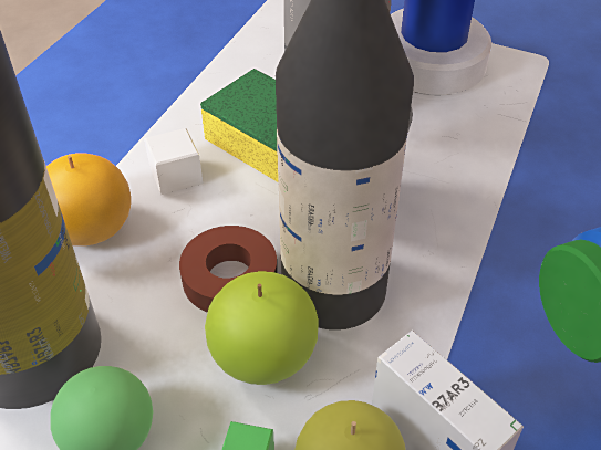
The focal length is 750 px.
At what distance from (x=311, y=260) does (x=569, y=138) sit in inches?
12.53

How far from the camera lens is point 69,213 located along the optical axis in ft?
1.732

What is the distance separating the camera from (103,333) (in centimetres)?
51.8

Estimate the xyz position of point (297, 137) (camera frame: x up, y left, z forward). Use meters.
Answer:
(0.047, 0.002, 0.405)

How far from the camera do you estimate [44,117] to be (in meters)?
0.677

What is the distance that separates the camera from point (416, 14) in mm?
671

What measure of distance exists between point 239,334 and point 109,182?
166 millimetres

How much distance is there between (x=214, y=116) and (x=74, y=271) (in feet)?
0.714

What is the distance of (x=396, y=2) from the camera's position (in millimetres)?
816

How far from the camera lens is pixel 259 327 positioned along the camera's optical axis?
0.445 metres

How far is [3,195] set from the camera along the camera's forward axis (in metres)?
0.368

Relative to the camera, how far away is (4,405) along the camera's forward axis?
47.6 centimetres

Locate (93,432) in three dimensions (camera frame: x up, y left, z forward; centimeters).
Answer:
(-11.3, 11.2, 41.6)
